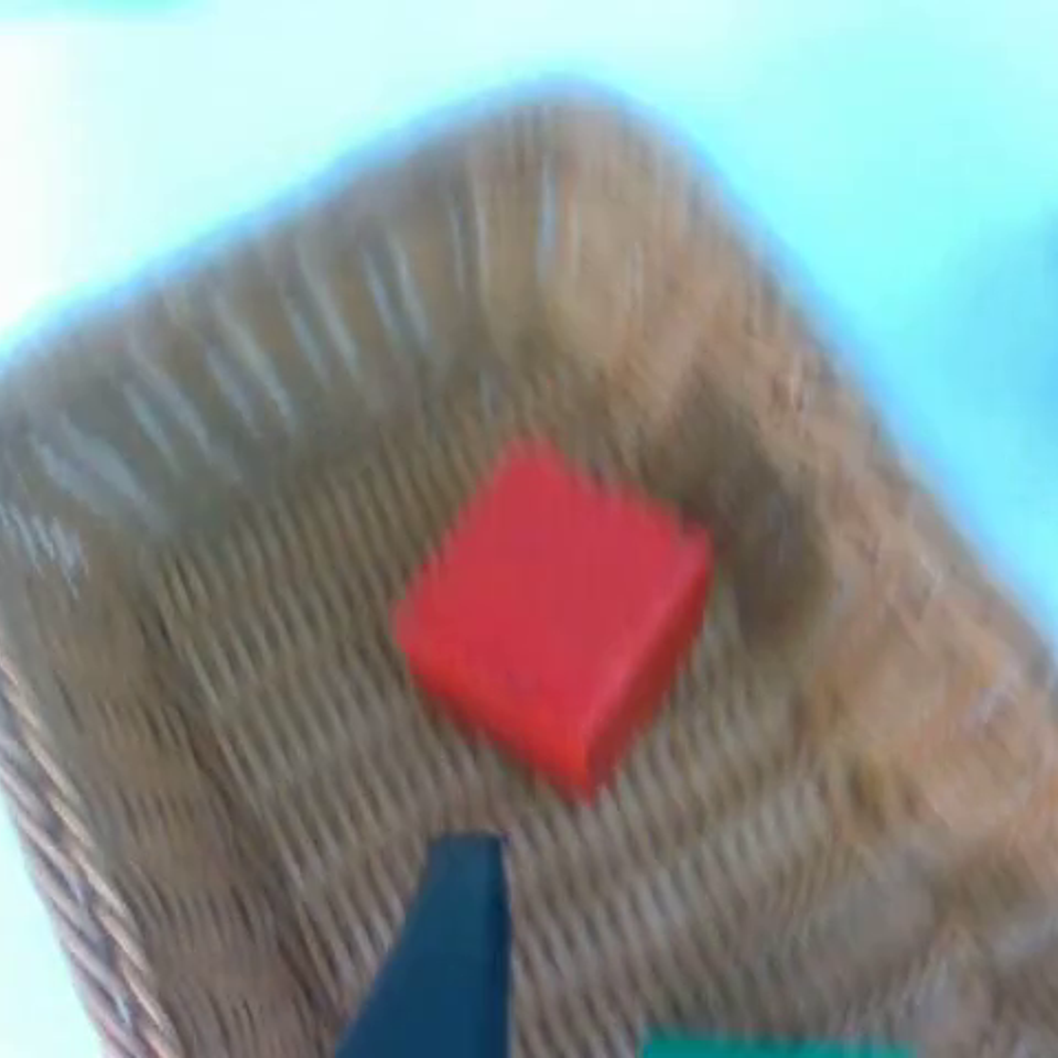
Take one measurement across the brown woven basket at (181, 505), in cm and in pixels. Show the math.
Physical span ~ 18.7 cm
Opposite edges: (508, 100), (512, 894)
Span in pixels = sqrt((512 - 508)**2 + (894 - 100)**2) = 794 px
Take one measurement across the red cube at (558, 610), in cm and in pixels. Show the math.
Physical span ~ 6.3 cm
Opposite edges: (480, 729), (635, 496)
Span in pixels = sqrt((635 - 480)**2 + (729 - 496)**2) = 280 px
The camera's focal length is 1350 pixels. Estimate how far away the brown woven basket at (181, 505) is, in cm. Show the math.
Depth = focal length * physical span / span in pixels = 1350 * 18.7 / 794 = 31.8 cm
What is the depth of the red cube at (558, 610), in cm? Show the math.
Depth = focal length * physical span / span in pixels = 1350 * 6.3 / 280 = 30.4 cm
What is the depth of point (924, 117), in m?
0.387
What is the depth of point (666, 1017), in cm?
29.6
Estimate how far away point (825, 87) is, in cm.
39.5
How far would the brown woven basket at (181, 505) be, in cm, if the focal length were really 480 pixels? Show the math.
Depth = focal length * physical span / span in pixels = 480 * 18.7 / 794 = 11.3 cm
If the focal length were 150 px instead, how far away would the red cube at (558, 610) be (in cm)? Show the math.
Depth = focal length * physical span / span in pixels = 150 * 6.3 / 280 = 3.4 cm
